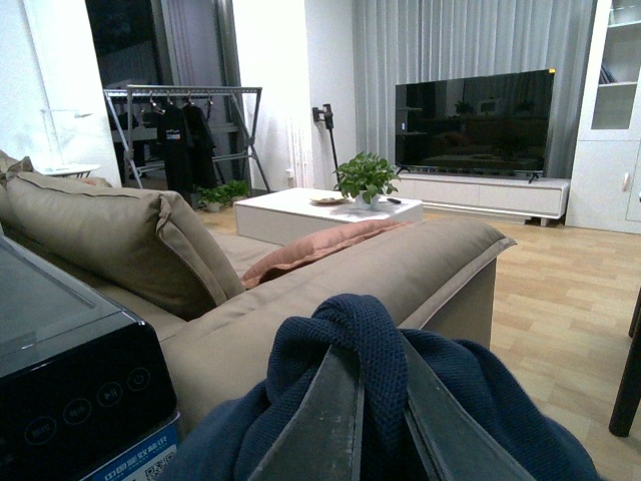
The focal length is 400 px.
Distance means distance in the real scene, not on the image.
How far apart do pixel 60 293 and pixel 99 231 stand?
1.324 ft

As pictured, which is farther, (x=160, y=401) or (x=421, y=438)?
(x=160, y=401)

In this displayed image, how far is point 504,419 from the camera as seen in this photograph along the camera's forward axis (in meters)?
0.105

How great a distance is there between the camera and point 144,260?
72.9 cm

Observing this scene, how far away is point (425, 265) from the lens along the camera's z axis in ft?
2.820

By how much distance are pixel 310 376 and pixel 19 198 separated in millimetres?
1222

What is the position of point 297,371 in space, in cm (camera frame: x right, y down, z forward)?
(-0.5, 3.0, 9.5)

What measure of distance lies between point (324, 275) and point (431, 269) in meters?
0.243

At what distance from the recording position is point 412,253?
34.81 inches

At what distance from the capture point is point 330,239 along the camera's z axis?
117.8 cm

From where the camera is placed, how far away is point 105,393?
30.0 cm

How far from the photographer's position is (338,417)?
0.206ft

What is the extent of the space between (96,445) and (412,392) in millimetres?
316

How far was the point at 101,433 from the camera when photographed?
29.8 cm

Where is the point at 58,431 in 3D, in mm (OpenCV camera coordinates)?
(-182, 129, 275)

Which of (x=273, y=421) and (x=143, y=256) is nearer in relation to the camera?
(x=273, y=421)

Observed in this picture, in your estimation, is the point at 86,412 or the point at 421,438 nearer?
the point at 421,438

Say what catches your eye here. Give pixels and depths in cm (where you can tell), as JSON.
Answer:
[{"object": "clothes", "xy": [352, 330], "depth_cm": 8.2}, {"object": "sofa", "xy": [332, 292]}]
